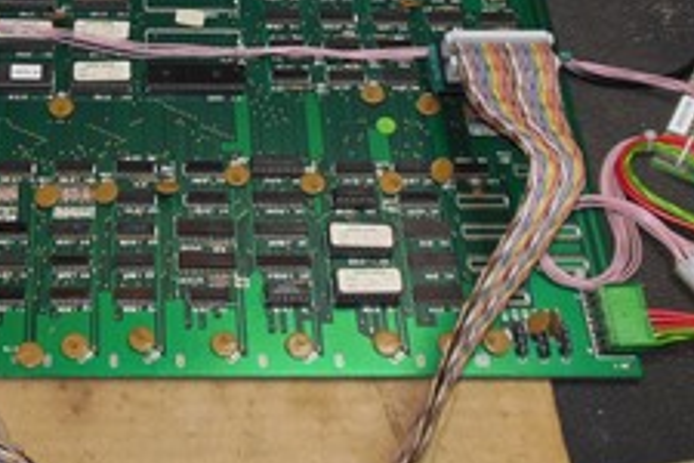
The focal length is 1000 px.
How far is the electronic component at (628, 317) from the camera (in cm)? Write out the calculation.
Opposite edges: (619, 284), (635, 351)
True span ≈ 3.2 cm
Span in the image = √((635 − 619)² + (351 − 284)²) = 69 px
Distance from the camera = focal length × true span ÷ span in the image = 1000 × 3.2 ÷ 69 = 46.4 cm
